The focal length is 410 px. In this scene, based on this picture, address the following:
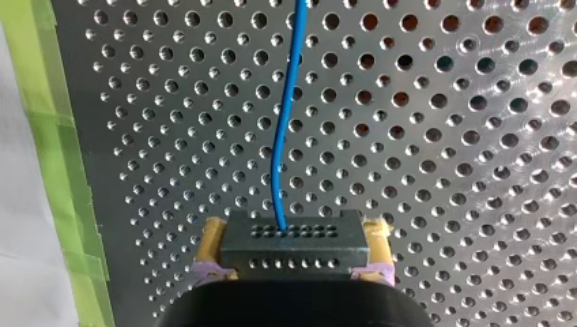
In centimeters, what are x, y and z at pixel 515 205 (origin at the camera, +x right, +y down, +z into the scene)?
(13.3, 1.8, 24.3)

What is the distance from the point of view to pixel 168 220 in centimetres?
31.3

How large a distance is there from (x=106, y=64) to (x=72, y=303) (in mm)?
248

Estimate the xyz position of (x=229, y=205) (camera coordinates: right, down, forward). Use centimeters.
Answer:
(-4.4, 2.2, 29.3)

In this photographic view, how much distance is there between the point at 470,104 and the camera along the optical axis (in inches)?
8.86

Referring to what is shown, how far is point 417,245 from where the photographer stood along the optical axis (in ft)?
0.904

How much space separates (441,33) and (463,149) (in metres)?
0.066

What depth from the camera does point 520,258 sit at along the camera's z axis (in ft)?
0.852

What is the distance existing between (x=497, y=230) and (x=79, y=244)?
0.322 metres

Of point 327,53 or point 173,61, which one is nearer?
point 327,53

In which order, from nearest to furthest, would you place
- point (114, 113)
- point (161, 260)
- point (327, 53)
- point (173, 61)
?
point (327, 53) → point (173, 61) → point (114, 113) → point (161, 260)

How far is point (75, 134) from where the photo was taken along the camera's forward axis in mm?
295

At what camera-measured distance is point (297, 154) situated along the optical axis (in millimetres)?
266

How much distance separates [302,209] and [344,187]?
36 millimetres

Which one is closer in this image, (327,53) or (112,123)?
(327,53)

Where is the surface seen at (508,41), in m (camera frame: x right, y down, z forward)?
(0.109, -0.067, 0.206)

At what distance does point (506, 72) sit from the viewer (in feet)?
0.694

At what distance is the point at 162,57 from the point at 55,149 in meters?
0.123

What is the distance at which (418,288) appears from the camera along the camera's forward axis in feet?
0.946

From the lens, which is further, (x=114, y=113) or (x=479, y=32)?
(x=114, y=113)

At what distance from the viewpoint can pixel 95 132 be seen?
290 mm

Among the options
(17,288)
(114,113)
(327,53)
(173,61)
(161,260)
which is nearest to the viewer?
(327,53)
